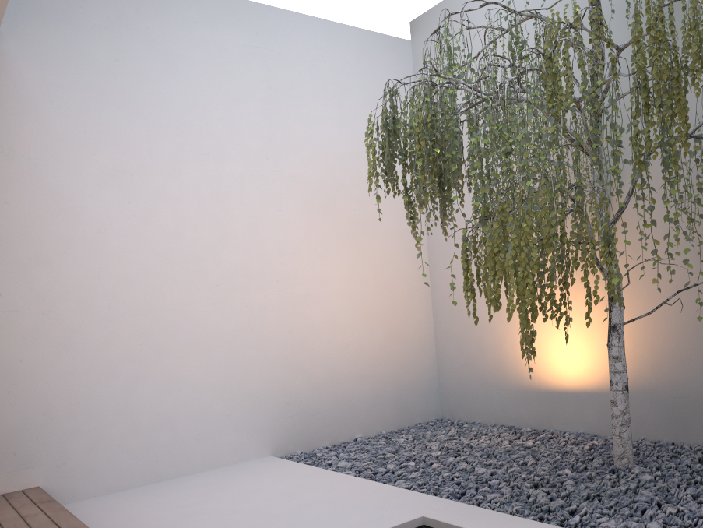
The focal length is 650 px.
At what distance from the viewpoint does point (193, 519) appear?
342cm

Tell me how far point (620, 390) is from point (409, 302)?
250 cm

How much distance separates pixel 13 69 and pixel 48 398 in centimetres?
185

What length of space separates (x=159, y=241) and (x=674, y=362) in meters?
3.31

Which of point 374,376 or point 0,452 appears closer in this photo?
point 0,452

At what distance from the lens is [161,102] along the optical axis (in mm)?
4731

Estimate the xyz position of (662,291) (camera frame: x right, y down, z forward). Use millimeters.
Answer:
(1808, 150, 3583)

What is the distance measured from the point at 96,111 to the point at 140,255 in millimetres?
887

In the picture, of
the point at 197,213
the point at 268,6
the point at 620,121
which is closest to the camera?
the point at 620,121

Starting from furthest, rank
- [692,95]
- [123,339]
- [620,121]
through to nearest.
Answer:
[123,339], [620,121], [692,95]

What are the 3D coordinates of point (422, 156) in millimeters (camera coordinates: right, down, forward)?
(314, -496, 3082)

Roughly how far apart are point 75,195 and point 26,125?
44 cm

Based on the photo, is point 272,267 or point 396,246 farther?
point 396,246

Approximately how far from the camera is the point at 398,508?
3.04 m

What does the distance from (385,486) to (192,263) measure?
2.07 metres

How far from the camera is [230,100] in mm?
4952

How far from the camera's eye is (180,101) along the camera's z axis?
188 inches

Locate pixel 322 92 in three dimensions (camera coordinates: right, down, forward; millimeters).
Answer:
(-217, -1293, 5305)

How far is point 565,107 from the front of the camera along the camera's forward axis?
2687 millimetres

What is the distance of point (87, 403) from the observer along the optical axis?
4318 mm

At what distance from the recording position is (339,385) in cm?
510

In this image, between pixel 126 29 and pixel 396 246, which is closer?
pixel 126 29

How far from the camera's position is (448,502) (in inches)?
118
